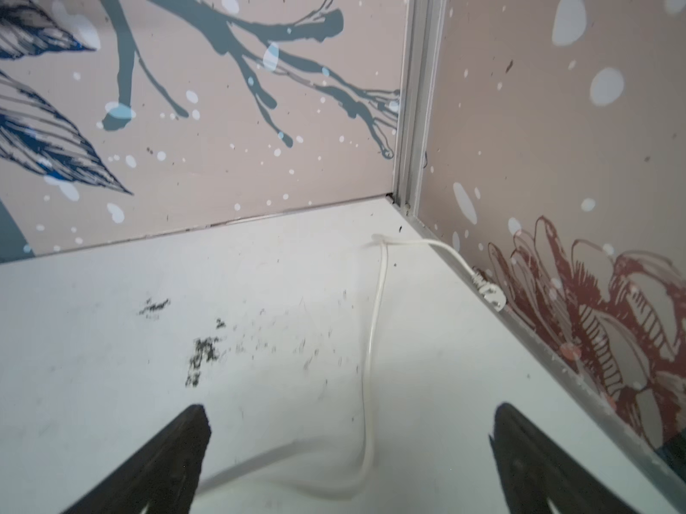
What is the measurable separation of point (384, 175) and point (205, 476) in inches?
18.10

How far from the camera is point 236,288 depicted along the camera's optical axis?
1.089 ft

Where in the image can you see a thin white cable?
[372,337]

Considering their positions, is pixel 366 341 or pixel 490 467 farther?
pixel 366 341

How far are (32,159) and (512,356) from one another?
1.918ft

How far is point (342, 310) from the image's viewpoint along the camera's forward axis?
30.3 cm

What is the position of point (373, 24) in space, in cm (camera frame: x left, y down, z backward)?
(-4.3, -30.2, -39.3)

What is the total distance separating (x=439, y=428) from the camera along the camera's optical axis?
21.4cm

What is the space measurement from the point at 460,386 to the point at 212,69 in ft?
1.454

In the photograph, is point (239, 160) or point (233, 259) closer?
point (233, 259)

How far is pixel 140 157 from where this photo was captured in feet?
1.318

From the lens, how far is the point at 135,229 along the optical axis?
0.443 m

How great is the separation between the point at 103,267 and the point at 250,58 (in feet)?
1.019

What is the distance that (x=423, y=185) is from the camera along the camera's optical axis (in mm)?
499

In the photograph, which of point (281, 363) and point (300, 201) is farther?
point (300, 201)

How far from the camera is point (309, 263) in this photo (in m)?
0.364

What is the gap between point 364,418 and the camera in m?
0.220

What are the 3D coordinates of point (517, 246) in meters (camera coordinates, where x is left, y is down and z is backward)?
(-0.199, -0.011, -0.323)
